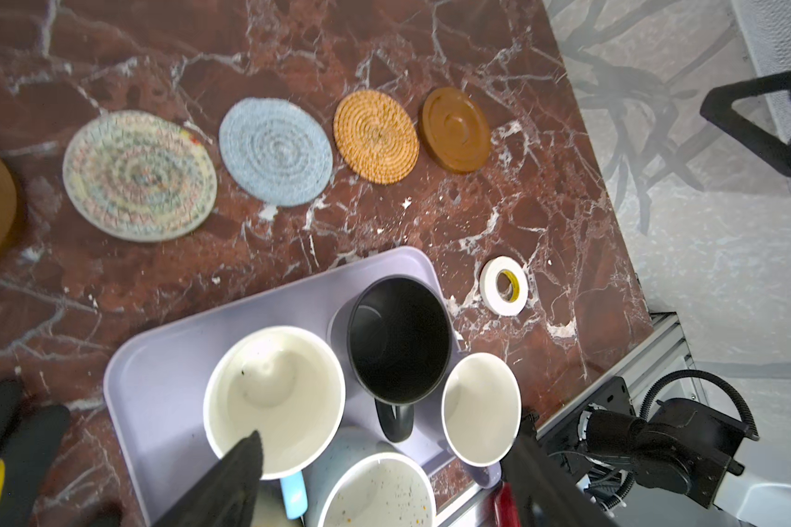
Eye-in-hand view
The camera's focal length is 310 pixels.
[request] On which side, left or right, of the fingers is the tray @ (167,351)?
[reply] Left, judging by the image.
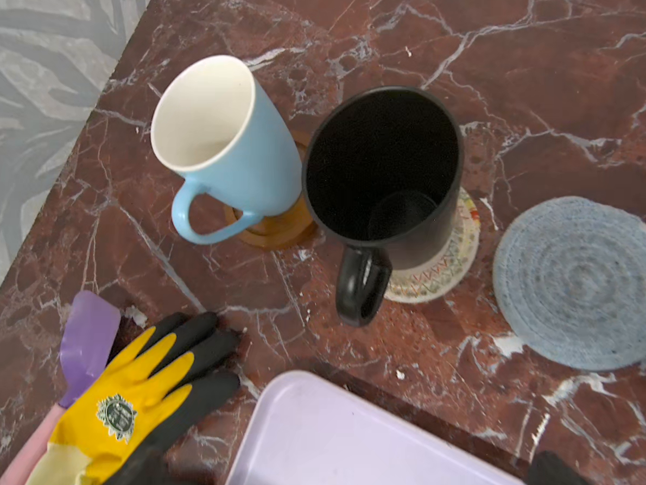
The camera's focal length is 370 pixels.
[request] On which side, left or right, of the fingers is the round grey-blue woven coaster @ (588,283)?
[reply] Right, judging by the image.
